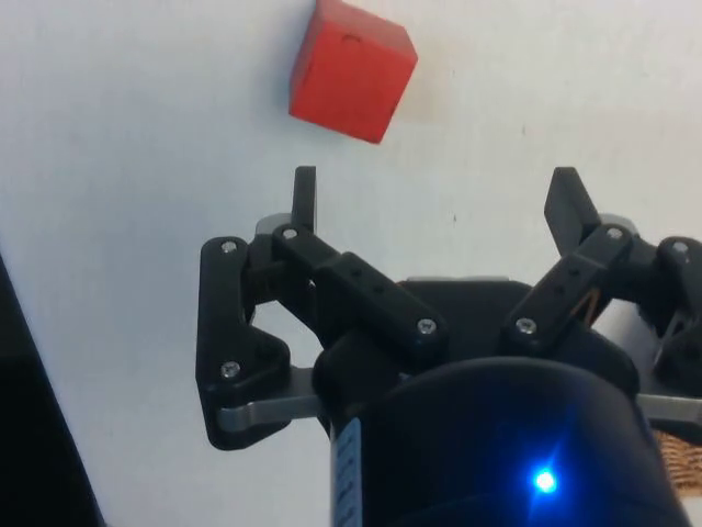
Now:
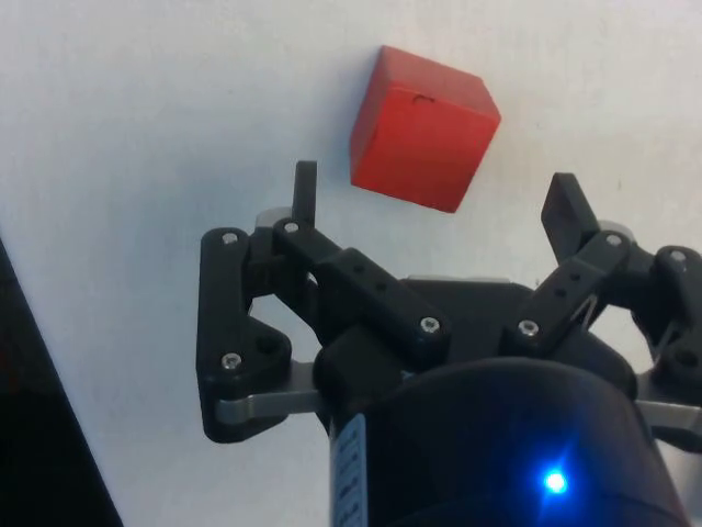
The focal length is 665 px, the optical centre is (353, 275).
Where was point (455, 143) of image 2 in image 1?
[379, 79]
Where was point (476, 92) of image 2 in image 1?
[398, 36]
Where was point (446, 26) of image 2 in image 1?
out of view
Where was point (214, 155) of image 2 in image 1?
[167, 84]
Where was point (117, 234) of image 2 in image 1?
[76, 155]
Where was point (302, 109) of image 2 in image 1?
[247, 45]
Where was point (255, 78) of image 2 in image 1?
[205, 15]
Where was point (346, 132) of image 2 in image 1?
[286, 69]
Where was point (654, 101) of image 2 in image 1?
[549, 54]
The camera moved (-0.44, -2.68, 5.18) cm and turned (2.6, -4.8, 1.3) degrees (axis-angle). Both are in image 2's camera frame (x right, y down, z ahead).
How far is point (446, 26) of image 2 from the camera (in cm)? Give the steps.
Match in image 1: out of view, so can't triangulate
Depth ≈ 30.3 cm
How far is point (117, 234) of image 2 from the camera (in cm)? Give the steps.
Match in image 1: (76, 155)
Lens distortion: small
Corrected for the turn = (76, 155) rotated by (-2.6, 4.8, -1.3) degrees = (139, 195)
Parallax in y = 195 - 234 = -39 px
Pixels from centre = 195 - 275 = -80 px
Depth = (focal length · move down - pixels from centre · move ahead) / parallax = (665 · (-2.68) - (-80) · 5.18) / (-39) = (-1782.2 - (-414.4)) / (-39) = -1367.8 / (-39) = 35.1 cm
